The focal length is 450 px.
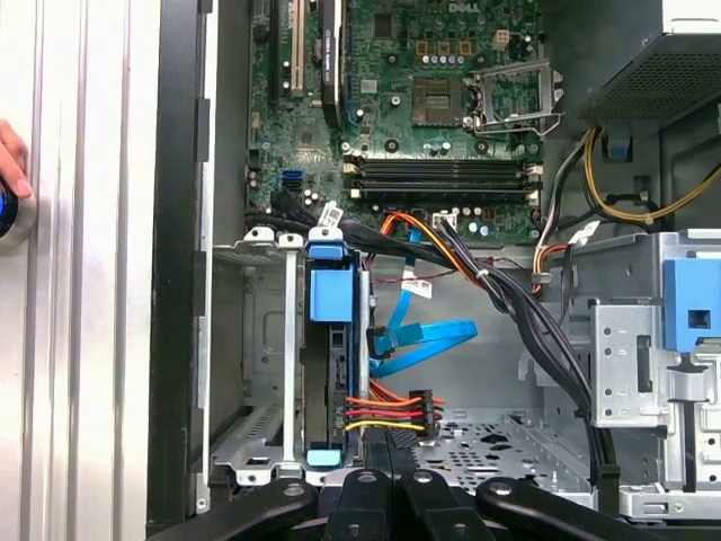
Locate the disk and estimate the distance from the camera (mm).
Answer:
(338, 372), 232 mm

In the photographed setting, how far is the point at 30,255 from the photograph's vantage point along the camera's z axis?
39.0cm

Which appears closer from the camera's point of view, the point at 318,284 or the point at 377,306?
the point at 318,284

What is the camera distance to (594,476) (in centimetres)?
23.5

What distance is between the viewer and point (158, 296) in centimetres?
21.1

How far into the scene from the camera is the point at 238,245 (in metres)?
0.232

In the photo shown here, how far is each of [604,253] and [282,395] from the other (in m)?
0.266

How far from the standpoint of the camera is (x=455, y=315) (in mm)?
385

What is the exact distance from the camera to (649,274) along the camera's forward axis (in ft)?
0.762

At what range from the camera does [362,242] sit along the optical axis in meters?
0.308

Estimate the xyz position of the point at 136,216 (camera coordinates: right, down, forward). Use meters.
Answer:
(-0.195, -0.052, 0.391)

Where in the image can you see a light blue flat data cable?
[424, 337]

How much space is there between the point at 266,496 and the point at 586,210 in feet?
1.202

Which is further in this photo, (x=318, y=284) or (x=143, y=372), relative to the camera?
(x=143, y=372)

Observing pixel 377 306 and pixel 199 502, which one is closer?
pixel 199 502

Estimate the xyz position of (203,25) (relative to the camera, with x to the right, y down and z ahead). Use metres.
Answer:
(-0.077, -0.125, 0.221)

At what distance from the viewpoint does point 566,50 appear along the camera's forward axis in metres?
0.341

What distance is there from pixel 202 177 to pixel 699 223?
1.148 feet

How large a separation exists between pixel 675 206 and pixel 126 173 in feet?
1.444
